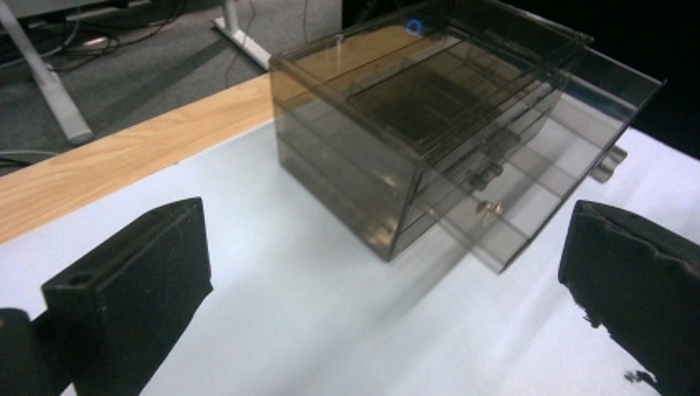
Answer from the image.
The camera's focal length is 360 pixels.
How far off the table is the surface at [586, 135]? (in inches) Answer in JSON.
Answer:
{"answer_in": 2.9}
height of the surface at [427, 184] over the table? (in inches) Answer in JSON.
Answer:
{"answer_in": 3.5}
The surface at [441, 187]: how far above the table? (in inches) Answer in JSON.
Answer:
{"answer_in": 3.6}
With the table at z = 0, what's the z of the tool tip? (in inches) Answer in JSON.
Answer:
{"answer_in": 5.6}
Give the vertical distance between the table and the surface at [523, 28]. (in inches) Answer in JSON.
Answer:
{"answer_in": 3.6}
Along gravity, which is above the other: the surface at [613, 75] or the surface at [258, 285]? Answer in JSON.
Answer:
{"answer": "surface at [613, 75]"}
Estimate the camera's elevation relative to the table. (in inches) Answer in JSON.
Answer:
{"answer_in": 9.3}
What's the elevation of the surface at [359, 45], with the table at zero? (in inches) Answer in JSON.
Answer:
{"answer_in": 3.5}
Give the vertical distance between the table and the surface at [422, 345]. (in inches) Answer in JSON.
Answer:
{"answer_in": 0.0}
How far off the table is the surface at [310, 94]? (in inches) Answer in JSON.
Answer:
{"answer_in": 3.9}
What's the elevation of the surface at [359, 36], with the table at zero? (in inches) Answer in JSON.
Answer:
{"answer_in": 3.7}
